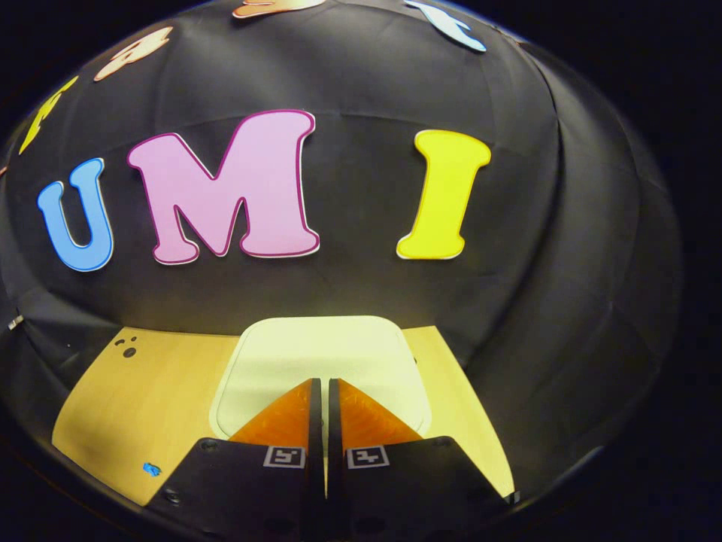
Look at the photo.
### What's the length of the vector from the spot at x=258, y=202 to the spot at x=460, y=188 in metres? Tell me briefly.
approx 0.364 m

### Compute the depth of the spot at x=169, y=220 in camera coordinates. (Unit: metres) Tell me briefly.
About 0.329 m from the camera.

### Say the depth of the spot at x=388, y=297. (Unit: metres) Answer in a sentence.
That's 0.551 m.

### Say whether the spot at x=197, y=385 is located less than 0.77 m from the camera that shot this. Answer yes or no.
yes

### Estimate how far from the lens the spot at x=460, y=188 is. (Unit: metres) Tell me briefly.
Roughly 0.405 m.

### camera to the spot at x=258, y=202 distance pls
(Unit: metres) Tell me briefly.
0.358 m.

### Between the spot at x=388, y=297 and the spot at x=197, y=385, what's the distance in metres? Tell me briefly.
Straight line: 0.527 m.

